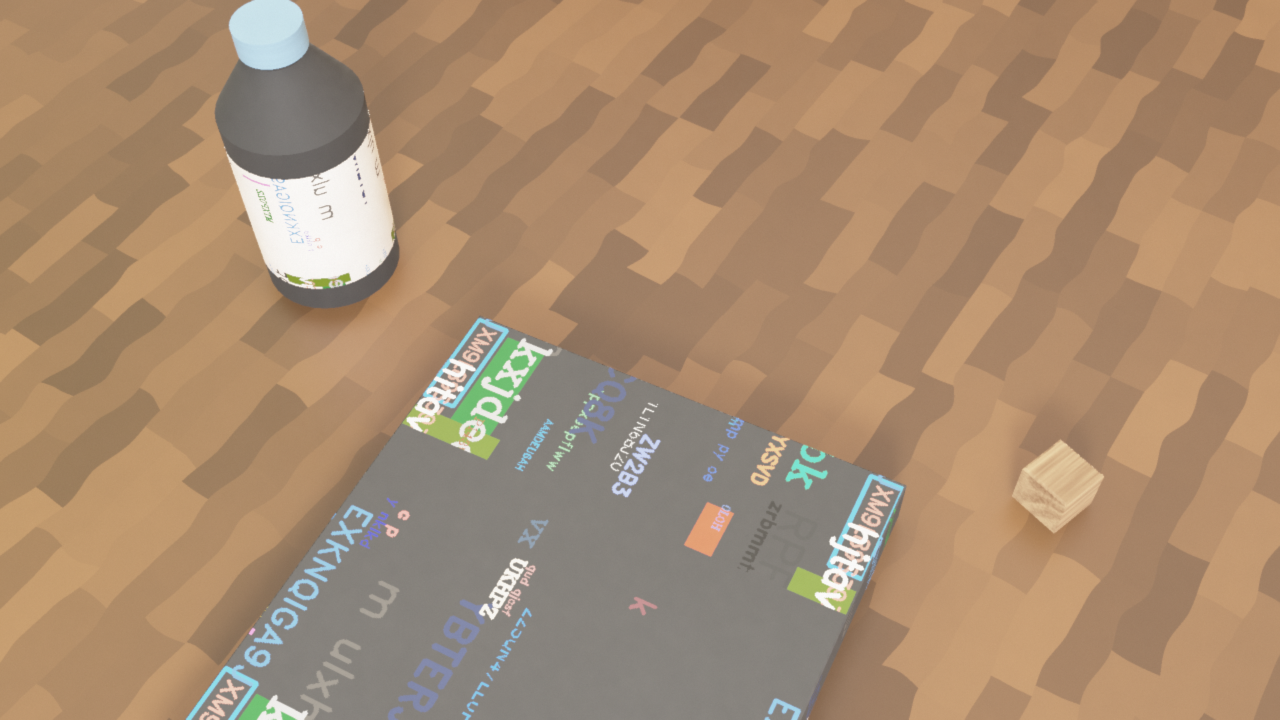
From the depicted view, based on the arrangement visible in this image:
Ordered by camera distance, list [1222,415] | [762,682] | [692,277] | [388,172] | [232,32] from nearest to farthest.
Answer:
[762,682] < [232,32] < [1222,415] < [692,277] < [388,172]

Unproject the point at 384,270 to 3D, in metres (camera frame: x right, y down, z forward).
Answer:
(-0.124, -0.043, 0.668)

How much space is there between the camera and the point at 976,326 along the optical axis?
65.4 cm

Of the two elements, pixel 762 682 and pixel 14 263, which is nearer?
pixel 762 682

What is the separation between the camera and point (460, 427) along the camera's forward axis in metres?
0.59

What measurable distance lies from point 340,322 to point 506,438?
0.12m

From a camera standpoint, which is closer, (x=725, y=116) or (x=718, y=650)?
(x=718, y=650)

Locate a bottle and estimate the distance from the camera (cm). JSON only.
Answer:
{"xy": [305, 161], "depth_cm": 58.9}

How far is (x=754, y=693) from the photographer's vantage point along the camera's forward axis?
516mm

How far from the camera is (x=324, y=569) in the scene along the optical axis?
55.0 centimetres

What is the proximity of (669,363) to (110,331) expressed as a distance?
0.27 m

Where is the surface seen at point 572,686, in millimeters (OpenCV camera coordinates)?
(-25, 123, 518)

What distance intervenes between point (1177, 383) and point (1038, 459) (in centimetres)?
10.0

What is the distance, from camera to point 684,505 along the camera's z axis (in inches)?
22.26

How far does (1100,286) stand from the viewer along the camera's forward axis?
66.8 cm

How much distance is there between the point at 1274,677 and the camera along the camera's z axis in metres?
0.55

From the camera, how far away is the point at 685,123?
2.427 ft

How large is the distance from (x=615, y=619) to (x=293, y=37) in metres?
0.27
